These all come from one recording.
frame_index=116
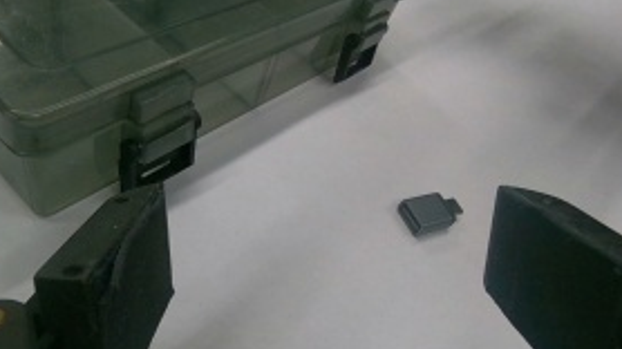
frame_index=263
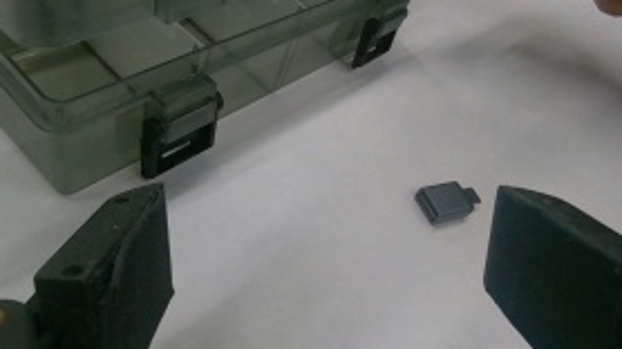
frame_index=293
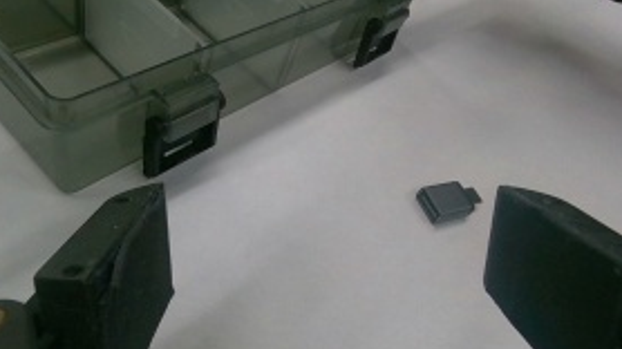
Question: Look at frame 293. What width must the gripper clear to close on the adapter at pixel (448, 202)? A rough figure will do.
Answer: 15 mm

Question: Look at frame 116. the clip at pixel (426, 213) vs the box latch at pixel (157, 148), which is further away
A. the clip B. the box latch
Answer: A.

